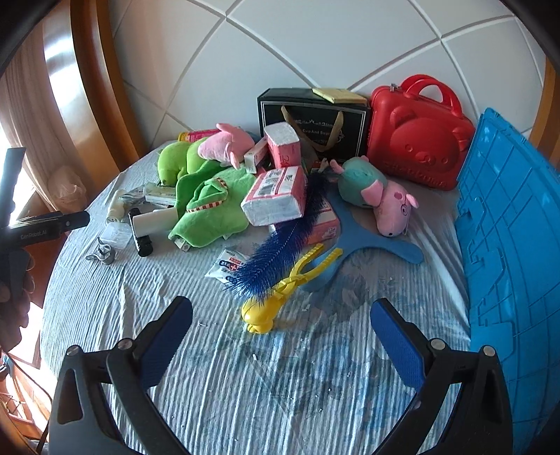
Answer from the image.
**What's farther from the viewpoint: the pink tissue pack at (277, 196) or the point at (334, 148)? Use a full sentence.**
Checking the pink tissue pack at (277, 196) against the point at (334, 148), the farther from the camera turns out to be the point at (334, 148).

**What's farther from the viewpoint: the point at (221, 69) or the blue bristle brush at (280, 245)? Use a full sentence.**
Checking the point at (221, 69) against the blue bristle brush at (280, 245), the farther from the camera turns out to be the point at (221, 69).

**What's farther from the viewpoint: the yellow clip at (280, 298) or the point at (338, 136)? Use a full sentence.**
Checking the yellow clip at (280, 298) against the point at (338, 136), the farther from the camera turns out to be the point at (338, 136).

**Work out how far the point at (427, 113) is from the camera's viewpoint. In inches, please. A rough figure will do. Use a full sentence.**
From where the picture was taken, the point at (427, 113) is about 13 inches away.

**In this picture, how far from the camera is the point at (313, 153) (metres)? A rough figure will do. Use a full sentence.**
The point at (313, 153) sits 0.52 metres from the camera.

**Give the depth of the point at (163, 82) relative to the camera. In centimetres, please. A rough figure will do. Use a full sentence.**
The z-distance from the camera to the point at (163, 82) is 53 centimetres.

